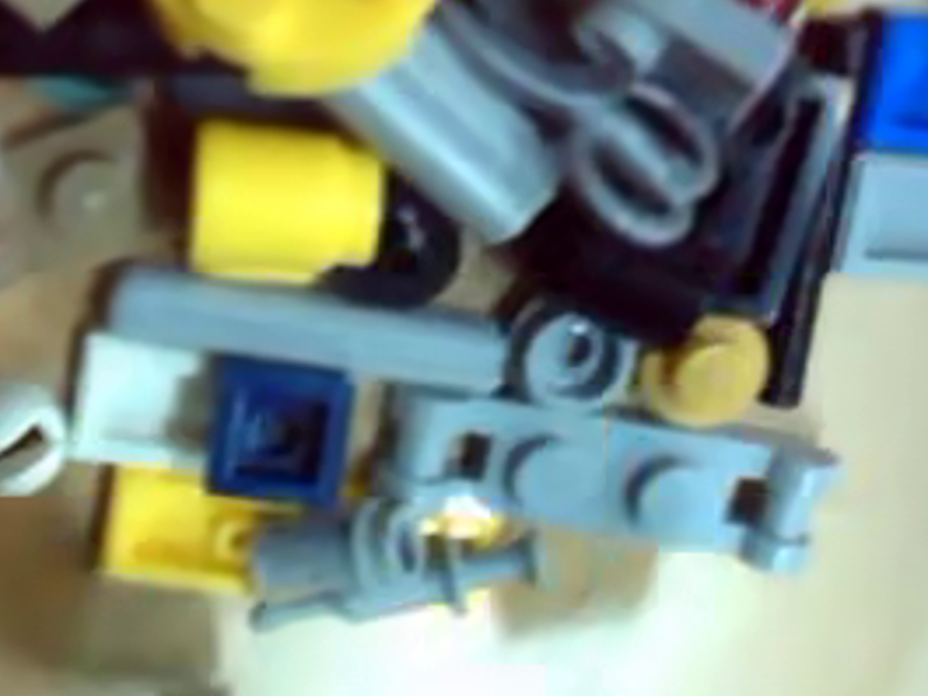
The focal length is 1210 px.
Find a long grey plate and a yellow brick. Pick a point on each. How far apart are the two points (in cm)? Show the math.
Long grey plate: pixel (464, 456), depth ≈ 9.4 cm
Yellow brick: pixel (169, 526), depth ≈ 9.4 cm
Gap across the image ≈ 2.3 cm
Depth gap = 9.4 - 9.4 = 0.0 cm
Distance = sqrt(gap across the image^2 + depth gap^2) = sqrt(2.3^2 + 0.0^2) = 2.3 cm
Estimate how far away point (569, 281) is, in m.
0.09
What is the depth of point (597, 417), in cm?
9.2
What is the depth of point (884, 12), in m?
0.09
